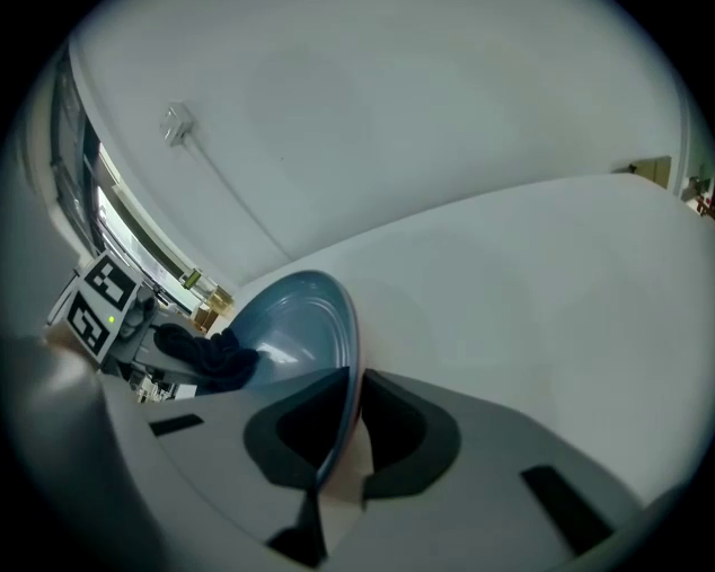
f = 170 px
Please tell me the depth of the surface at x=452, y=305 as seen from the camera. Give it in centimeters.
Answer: 16.2 cm
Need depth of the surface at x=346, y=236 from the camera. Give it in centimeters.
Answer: 42.9 cm
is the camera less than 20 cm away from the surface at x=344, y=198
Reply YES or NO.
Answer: NO
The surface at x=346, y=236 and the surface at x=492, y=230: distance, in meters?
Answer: 0.324 m
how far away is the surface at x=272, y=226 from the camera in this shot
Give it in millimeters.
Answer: 425 mm
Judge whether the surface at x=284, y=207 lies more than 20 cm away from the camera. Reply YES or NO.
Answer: YES
